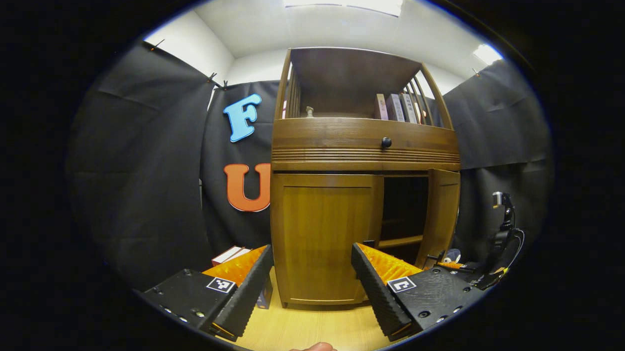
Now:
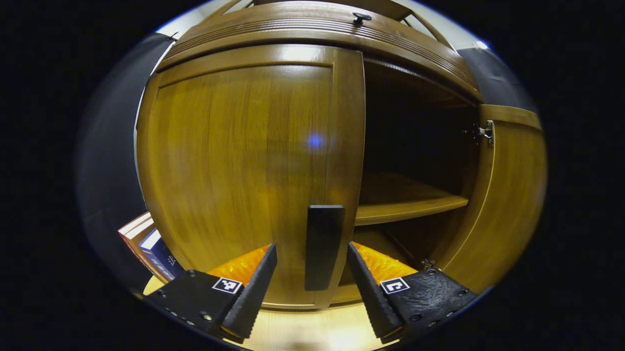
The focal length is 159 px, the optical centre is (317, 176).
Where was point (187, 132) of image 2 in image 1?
[312, 213]
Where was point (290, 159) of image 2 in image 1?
[356, 224]
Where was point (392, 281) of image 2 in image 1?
on the gripper
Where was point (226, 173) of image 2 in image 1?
[330, 230]
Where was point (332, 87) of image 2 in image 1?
[372, 196]
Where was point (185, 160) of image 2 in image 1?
[310, 224]
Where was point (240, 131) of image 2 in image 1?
[338, 214]
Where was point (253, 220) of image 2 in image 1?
[338, 248]
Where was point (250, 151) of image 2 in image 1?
[341, 222]
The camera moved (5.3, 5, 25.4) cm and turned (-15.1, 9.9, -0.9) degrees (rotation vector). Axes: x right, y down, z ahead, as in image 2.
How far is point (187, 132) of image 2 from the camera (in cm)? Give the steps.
In image 1: (312, 213)
Lens distortion: too large to triangulate
Depth by eye ≈ 11.3 cm
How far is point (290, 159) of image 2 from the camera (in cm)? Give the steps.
In image 1: (356, 224)
Lens distortion: too large to triangulate
Depth by eye ≈ 14.2 cm
